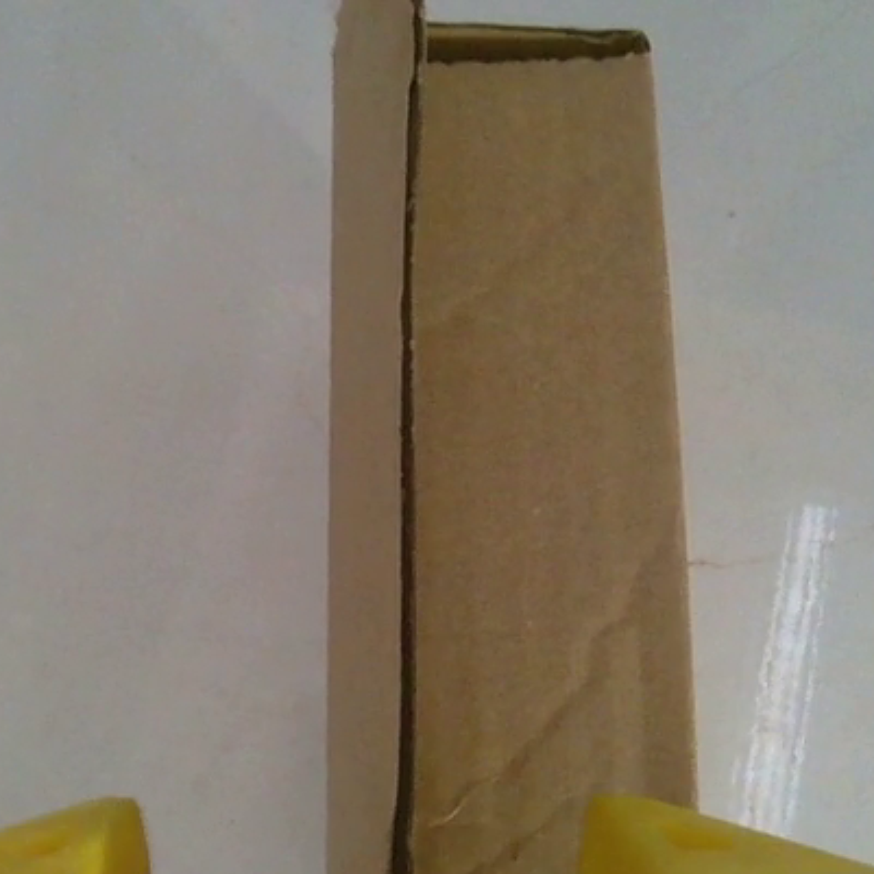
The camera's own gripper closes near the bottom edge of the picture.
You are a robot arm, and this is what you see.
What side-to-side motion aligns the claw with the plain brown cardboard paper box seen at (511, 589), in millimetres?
Right by 23 millimetres.

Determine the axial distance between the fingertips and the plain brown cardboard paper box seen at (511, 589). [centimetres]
4 centimetres.

